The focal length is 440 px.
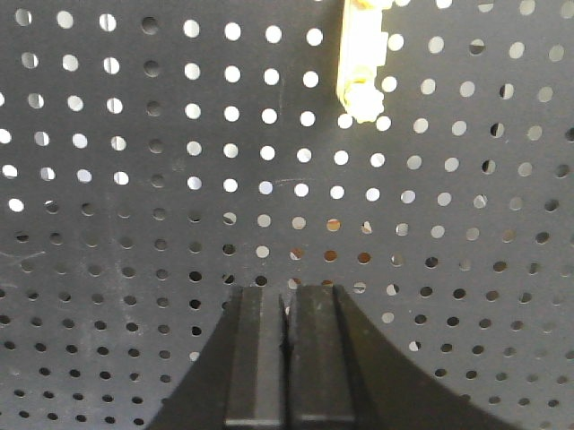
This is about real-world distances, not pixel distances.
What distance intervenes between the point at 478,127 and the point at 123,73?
15.1 centimetres

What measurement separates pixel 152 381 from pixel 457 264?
0.556 ft

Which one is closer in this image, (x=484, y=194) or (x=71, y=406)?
(x=484, y=194)

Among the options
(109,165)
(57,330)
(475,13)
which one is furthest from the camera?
(57,330)

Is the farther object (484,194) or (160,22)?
(484,194)

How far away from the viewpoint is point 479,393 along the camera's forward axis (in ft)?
0.788

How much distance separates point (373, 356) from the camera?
79 mm

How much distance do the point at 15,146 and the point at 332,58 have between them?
14.1 cm

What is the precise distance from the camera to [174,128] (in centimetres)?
19.1

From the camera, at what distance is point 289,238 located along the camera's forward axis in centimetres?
20.8

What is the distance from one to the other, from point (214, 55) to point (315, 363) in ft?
0.451

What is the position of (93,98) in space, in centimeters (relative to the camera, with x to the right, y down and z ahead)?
(-8.1, -4.3, 18.7)

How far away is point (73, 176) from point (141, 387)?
121mm

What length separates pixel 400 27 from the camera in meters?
0.177

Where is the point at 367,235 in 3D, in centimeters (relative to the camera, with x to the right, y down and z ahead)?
(3.8, 1.6, 20.7)

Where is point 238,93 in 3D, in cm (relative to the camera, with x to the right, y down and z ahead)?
(-2.0, -4.5, 18.6)

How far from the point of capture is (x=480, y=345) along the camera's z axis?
0.751ft

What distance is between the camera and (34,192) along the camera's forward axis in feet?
0.661

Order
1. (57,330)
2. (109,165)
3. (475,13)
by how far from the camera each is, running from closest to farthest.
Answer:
(475,13)
(109,165)
(57,330)

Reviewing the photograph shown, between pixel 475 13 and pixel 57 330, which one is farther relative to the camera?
pixel 57 330

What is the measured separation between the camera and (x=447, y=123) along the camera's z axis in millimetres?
189

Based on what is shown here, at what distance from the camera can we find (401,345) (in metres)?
0.228

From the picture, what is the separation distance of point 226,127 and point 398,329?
0.431ft
